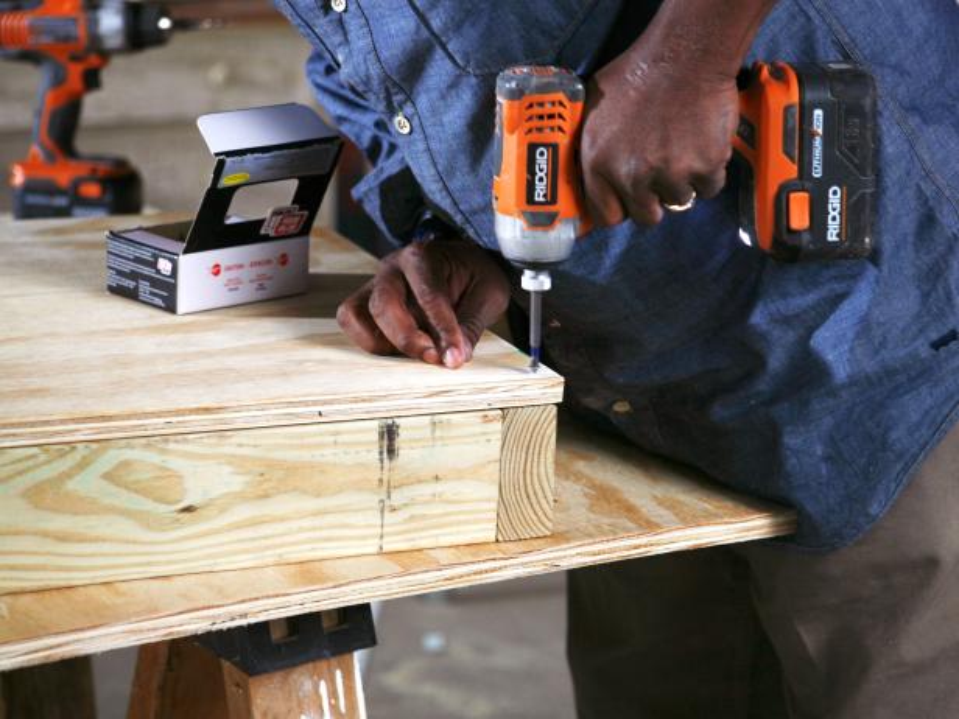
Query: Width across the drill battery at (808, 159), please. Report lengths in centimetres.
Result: It measures about 8.6 centimetres.
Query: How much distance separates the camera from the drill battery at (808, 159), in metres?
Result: The depth is 1.358 metres.
